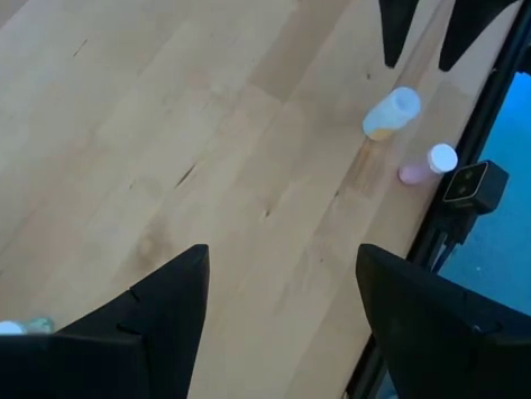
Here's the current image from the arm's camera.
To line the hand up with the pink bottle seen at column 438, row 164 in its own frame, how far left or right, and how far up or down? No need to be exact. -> right by 16 centimeters, down by 3 centimeters
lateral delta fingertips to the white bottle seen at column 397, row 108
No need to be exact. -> right by 13 centimeters
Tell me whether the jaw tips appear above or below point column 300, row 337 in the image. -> above
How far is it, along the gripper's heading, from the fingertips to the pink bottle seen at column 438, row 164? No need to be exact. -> 23 centimeters
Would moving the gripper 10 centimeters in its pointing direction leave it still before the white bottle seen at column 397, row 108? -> yep
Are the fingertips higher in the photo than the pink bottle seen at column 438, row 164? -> nope
